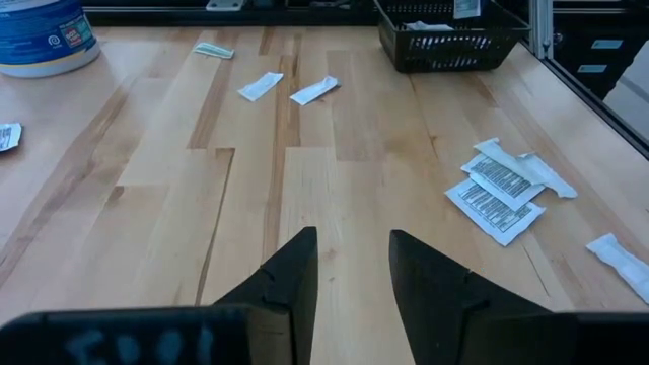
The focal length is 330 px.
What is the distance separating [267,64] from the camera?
1.301 feet

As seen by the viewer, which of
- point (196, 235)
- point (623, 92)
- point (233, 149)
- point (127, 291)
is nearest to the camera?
point (127, 291)

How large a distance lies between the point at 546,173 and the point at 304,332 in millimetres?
269

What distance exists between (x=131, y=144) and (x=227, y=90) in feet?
0.37

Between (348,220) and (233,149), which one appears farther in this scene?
(233,149)

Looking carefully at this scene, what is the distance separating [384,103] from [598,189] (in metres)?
0.20

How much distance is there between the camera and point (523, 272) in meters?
0.21

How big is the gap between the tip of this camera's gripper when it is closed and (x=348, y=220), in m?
0.12

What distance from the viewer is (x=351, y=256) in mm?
214

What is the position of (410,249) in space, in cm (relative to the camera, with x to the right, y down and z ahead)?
(2.2, 1.7, 8.9)

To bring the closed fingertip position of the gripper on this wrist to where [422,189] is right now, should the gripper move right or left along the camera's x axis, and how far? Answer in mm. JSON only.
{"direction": "right", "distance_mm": 64}

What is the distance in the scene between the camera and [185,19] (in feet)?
1.54

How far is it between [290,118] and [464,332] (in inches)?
11.12

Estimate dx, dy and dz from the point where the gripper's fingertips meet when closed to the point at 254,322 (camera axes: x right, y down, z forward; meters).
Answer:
(-0.019, -0.002, -0.069)

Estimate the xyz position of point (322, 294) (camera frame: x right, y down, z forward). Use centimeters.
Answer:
(-0.3, 6.5, 19.5)

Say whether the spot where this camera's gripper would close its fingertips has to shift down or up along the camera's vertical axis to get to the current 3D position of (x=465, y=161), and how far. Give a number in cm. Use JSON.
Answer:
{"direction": "up", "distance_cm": 3.9}

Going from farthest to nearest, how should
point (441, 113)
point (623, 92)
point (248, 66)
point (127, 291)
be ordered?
1. point (623, 92)
2. point (248, 66)
3. point (441, 113)
4. point (127, 291)

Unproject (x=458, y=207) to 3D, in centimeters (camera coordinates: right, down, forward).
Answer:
(9.7, 1.6, 24.3)

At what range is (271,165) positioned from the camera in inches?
10.71

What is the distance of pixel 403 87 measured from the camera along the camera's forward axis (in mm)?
364

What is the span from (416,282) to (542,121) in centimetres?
32.0

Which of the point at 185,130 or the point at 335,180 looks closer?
the point at 335,180

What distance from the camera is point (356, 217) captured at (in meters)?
0.24

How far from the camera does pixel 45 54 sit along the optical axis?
13.75 inches

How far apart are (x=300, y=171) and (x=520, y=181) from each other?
0.574ft

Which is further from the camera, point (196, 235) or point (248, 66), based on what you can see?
point (248, 66)

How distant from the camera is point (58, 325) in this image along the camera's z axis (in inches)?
1.39
